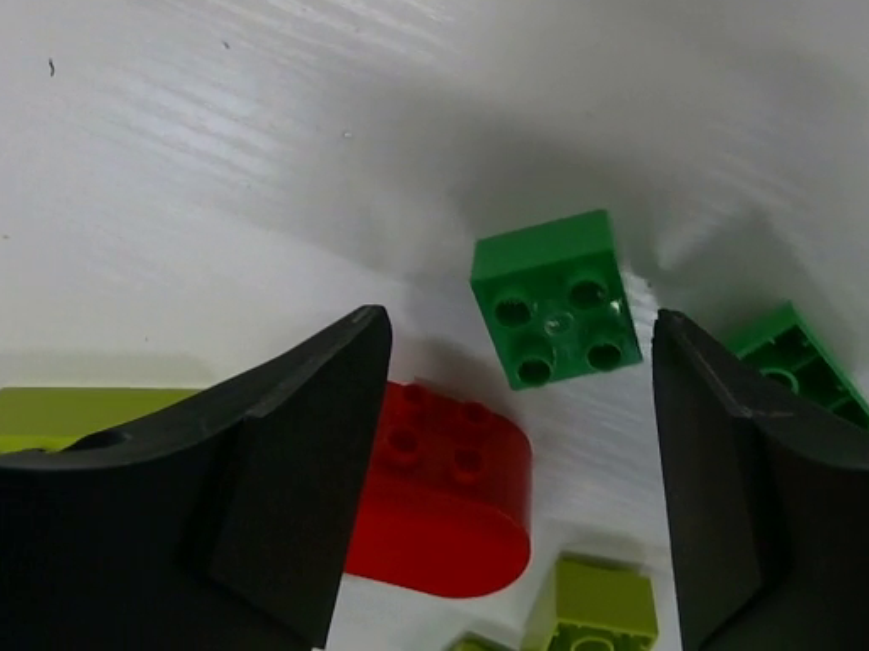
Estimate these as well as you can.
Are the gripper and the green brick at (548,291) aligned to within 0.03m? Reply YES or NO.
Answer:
YES
